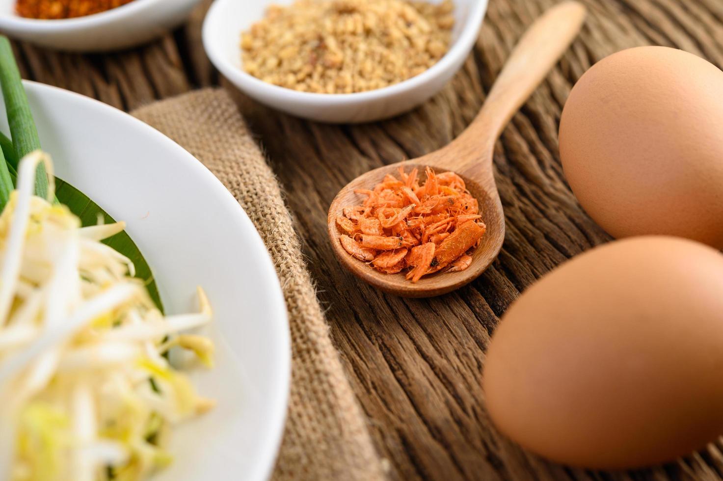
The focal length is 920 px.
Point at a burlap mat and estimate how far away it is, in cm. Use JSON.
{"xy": [315, 358], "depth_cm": 21.2}
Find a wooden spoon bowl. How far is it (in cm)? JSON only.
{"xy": [432, 280], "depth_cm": 22.8}
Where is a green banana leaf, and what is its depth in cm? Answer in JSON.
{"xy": [114, 241], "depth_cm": 22.4}
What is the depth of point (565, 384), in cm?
18.3
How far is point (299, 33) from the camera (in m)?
0.286
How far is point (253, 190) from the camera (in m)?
0.250
